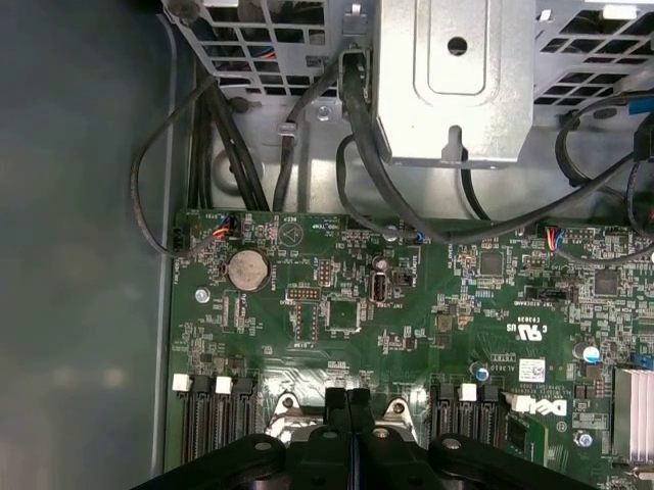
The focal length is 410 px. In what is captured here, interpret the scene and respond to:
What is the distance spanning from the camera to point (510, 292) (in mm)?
204

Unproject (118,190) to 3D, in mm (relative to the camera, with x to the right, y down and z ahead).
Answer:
(-82, -24, 160)

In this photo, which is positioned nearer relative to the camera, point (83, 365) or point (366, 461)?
point (366, 461)

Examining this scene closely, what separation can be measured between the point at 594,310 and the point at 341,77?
0.17 m

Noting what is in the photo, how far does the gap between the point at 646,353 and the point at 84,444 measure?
0.26 meters

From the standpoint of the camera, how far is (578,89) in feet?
0.62

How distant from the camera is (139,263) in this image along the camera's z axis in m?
0.18

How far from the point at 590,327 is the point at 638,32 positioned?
0.435 ft

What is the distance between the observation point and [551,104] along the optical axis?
0.21 metres

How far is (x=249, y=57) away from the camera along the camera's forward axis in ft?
0.57

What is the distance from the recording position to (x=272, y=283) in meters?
0.21

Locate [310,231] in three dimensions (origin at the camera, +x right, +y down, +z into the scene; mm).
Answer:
(-7, -9, 207)

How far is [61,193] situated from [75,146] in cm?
1.7

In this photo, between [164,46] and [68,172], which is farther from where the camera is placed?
[164,46]

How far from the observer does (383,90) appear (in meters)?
0.12

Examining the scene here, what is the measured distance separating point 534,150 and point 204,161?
7.11 inches

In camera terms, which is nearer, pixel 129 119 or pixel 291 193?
pixel 129 119

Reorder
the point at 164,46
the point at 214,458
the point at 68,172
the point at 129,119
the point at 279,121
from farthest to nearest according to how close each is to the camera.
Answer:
1. the point at 279,121
2. the point at 164,46
3. the point at 129,119
4. the point at 68,172
5. the point at 214,458

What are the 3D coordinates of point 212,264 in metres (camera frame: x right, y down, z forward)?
(-0.057, 0.008, 0.207)

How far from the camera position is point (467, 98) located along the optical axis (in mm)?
125

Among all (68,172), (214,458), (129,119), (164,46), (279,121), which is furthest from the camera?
(279,121)

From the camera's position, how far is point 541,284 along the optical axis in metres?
0.20

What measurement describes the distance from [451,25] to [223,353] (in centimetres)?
17.3
